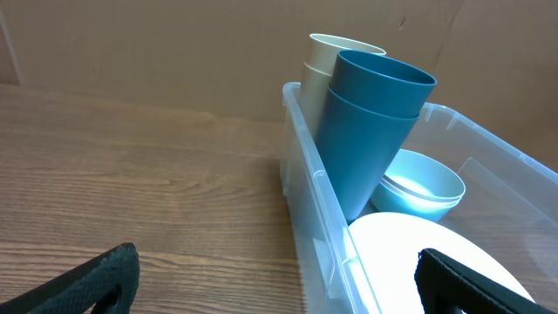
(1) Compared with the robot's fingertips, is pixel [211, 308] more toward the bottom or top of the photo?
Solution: bottom
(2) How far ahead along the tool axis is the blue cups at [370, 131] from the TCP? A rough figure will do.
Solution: 16 cm
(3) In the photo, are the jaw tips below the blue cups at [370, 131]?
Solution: yes
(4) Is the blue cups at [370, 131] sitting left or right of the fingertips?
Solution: right
